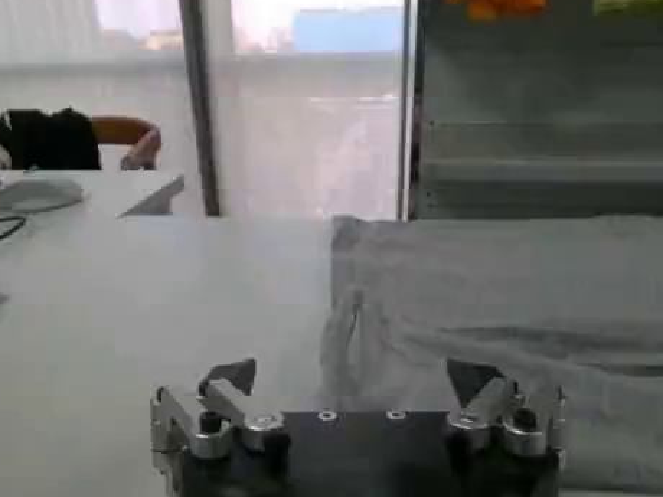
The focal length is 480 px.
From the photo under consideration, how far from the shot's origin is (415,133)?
2.954ft

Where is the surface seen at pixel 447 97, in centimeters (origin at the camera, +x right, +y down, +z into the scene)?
(32.3, -42.1, 132.9)

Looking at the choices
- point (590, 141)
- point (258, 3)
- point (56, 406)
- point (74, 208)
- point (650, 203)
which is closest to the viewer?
point (56, 406)

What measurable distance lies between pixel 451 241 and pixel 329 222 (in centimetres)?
12.9

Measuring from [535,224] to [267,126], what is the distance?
131.0 cm

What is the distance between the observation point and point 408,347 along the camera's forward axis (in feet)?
0.972

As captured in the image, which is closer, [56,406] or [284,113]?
[56,406]

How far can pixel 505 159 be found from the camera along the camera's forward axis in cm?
102.7

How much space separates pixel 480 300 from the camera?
0.348m

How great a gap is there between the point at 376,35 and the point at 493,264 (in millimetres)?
1289

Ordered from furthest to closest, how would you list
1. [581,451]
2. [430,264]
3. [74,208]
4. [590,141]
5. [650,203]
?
1. [650,203]
2. [590,141]
3. [74,208]
4. [430,264]
5. [581,451]

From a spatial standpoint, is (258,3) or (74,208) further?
(258,3)

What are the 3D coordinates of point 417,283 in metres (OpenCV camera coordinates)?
(0.068, 0.027, 0.376)

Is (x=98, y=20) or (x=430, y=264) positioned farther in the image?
(x=98, y=20)

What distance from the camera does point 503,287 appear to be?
36.6cm

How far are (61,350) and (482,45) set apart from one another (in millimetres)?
1278

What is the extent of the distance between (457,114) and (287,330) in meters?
1.178

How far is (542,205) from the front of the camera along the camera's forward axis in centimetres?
137.8

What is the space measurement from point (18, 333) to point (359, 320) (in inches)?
9.22

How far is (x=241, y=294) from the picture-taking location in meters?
0.365

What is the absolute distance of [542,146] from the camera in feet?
3.681

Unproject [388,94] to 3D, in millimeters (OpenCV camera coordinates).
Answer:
(186, -502, 1556)

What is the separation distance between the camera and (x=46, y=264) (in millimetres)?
425
